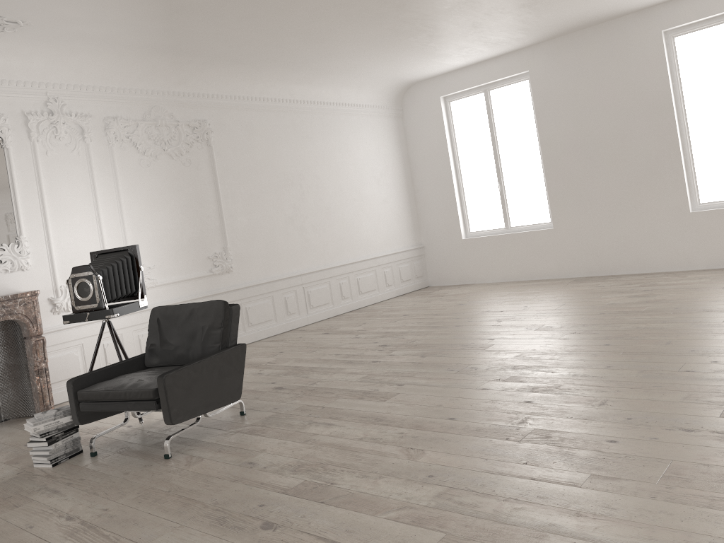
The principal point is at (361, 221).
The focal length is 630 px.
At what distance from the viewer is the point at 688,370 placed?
447cm

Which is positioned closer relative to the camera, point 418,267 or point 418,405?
point 418,405

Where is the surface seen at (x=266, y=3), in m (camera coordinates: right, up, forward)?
(-0.99, 2.28, 6.54)

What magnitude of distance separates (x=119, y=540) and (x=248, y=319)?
17.9 ft

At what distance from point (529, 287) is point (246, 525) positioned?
7388 millimetres

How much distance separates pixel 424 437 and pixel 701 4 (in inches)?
300

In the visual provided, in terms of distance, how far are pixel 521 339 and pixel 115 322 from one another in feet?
14.8

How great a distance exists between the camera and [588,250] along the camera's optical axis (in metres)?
9.90

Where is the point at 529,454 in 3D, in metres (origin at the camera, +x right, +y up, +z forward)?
(0.92, -1.28, 3.44)

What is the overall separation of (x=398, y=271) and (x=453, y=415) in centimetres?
701

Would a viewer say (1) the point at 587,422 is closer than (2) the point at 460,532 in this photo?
No

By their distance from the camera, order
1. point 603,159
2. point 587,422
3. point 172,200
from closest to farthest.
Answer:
point 587,422
point 172,200
point 603,159

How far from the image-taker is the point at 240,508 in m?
3.32

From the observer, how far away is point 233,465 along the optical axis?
398 centimetres

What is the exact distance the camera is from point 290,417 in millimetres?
4828

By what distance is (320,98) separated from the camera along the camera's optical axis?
10.2m

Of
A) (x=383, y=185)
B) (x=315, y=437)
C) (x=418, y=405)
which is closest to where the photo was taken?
(x=315, y=437)

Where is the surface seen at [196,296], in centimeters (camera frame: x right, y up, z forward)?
(-212, -96, 801)

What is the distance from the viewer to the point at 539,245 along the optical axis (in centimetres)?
1043

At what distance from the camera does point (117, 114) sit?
7523 millimetres

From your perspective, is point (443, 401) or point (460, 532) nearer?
point (460, 532)

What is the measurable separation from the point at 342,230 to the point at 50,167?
4.69 meters

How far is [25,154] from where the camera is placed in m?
6.66
